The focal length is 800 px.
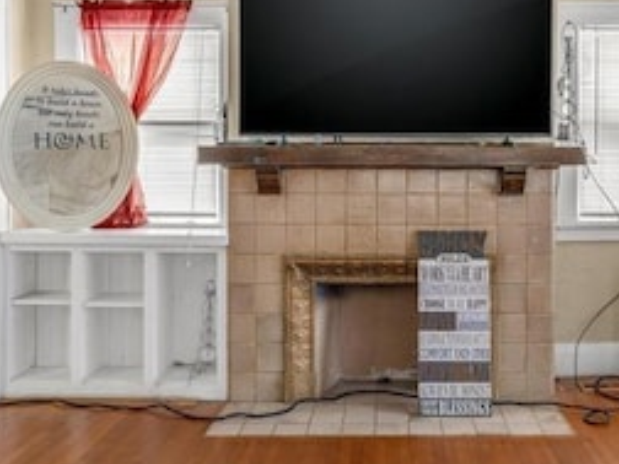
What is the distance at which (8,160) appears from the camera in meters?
3.84

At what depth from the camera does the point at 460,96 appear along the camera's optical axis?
147 inches

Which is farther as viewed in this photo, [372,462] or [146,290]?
[146,290]

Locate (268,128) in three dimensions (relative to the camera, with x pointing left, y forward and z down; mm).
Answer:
(184, 3866, -501)

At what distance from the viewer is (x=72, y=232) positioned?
4131 mm

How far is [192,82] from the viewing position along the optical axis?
4.43 metres

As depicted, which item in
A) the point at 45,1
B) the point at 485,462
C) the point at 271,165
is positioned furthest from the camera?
the point at 45,1

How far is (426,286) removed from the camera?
3.79 meters

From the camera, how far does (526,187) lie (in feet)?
12.6

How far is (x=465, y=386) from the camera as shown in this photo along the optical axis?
12.4ft

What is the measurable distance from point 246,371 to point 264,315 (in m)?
0.29

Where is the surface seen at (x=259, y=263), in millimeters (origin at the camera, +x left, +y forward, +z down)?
(232, 4006, 148)

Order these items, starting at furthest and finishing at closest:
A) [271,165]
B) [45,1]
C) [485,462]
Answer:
[45,1] > [271,165] > [485,462]

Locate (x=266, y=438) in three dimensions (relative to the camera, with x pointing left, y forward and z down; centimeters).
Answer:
(17, 359, 88)

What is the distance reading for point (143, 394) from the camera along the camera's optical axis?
4.19 meters

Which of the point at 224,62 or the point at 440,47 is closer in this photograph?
the point at 440,47

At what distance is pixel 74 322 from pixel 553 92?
265 centimetres

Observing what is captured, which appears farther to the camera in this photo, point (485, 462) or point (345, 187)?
point (345, 187)

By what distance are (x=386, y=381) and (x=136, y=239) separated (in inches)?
58.0

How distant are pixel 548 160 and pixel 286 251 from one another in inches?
53.0

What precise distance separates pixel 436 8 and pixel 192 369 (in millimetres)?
2269

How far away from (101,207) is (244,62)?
0.94m

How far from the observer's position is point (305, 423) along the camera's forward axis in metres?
3.74
